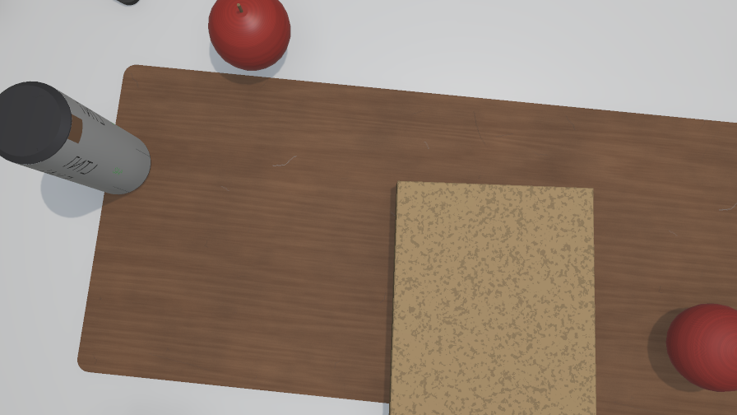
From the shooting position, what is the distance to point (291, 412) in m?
0.445

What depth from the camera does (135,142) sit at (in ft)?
1.444

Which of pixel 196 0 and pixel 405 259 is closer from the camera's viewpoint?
pixel 405 259

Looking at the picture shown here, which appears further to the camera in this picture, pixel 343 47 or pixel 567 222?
pixel 343 47

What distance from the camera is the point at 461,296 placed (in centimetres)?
43.2

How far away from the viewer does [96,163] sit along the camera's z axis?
1.258ft

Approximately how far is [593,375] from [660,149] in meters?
0.201

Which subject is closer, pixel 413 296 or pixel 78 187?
pixel 413 296

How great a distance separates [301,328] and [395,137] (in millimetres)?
179

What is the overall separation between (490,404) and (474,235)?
0.430 ft

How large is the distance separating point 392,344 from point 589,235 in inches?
7.07

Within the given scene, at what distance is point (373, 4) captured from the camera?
489 millimetres

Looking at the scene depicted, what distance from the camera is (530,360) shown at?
425 mm

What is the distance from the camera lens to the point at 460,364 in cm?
42.5

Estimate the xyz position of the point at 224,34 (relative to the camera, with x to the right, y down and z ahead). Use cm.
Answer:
(-11.2, -13.5, 42.5)

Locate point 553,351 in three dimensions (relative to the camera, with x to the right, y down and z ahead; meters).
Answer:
(0.145, 0.112, 0.426)

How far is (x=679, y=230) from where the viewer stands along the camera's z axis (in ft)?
1.515

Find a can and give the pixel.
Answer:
[69, 140]
